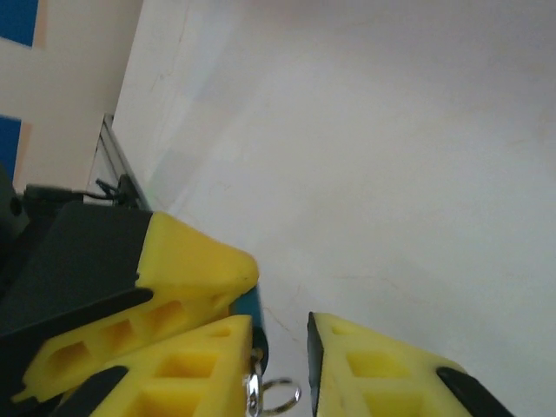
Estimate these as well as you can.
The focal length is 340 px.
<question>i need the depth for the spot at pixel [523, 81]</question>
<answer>~13.4 centimetres</answer>
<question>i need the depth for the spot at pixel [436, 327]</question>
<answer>~15.1 centimetres</answer>
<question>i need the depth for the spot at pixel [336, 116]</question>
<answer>~20.7 centimetres</answer>
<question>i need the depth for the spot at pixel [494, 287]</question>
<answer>~13.5 centimetres</answer>
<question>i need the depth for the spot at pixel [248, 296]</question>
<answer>~10.4 centimetres</answer>
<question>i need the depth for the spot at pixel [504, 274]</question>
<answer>~13.3 centimetres</answer>
